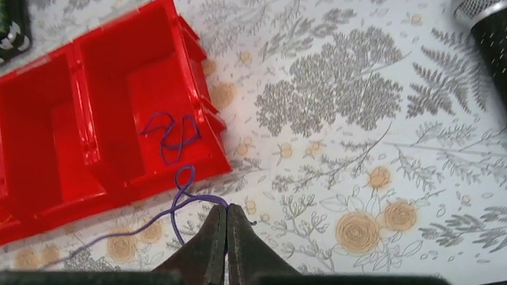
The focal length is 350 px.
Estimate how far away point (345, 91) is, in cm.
34.9
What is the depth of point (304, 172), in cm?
35.1
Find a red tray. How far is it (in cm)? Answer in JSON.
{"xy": [48, 148], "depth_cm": 43.8}
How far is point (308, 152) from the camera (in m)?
0.35
